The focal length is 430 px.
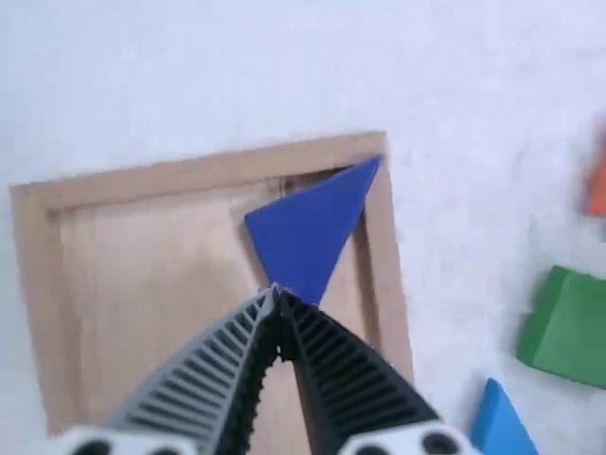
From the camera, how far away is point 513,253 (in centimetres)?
13.8

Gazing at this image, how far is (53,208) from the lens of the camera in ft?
0.46

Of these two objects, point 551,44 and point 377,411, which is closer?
point 377,411

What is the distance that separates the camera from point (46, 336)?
143 millimetres

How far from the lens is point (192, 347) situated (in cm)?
10.1

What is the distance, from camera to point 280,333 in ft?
0.39

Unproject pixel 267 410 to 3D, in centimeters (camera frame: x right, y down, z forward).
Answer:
(-0.9, 6.4, 14.8)

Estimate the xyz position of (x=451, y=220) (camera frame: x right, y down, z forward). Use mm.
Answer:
(50, 0, 136)

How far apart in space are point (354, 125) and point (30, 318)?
122mm

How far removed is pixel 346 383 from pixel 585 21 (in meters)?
0.13

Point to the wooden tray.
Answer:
(209, 170)

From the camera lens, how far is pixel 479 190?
0.442ft

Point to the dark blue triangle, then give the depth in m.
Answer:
(312, 228), 0.137 m

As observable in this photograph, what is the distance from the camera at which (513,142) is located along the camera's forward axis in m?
0.13

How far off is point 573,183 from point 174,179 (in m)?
0.13

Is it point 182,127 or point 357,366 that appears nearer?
point 357,366

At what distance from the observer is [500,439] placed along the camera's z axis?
14.3 centimetres

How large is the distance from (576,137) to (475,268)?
0.164ft
